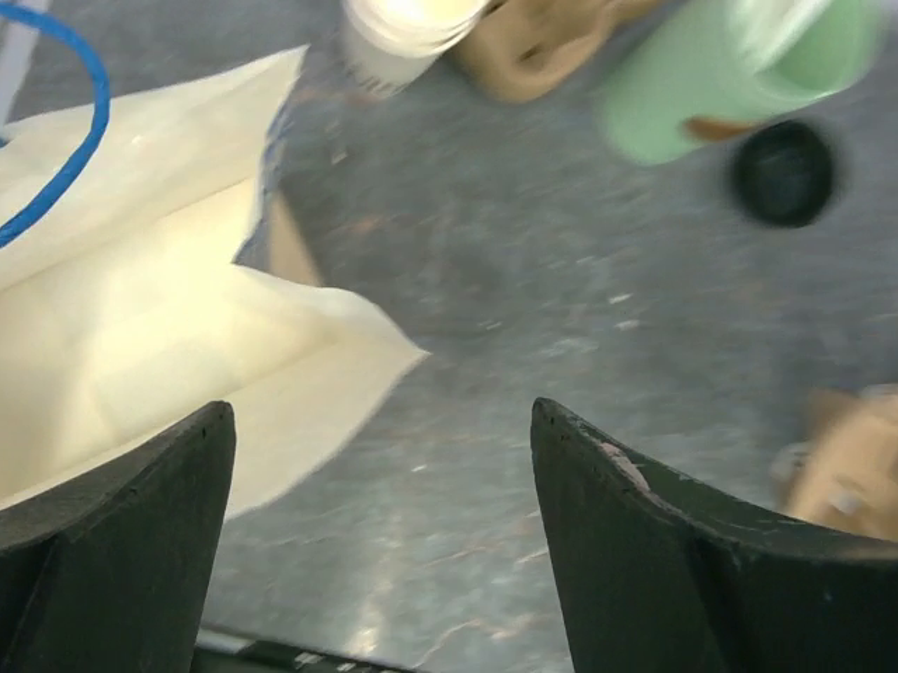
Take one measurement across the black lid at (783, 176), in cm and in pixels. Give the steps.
True size: about 8.9 cm
Endpoints: (747, 213), (821, 139)
Size in the image = sqrt((821 - 747)^2 + (213 - 139)^2) = 105 px
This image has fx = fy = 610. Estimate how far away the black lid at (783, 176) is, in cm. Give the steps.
Distance = focal length * true size / size in the image = 610 * 8.9 / 105 = 51.7 cm
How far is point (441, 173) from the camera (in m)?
0.494
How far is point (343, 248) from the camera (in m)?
0.479
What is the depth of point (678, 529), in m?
0.075
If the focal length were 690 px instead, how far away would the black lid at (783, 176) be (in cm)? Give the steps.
Distance = focal length * true size / size in the image = 690 * 8.9 / 105 = 58.5 cm
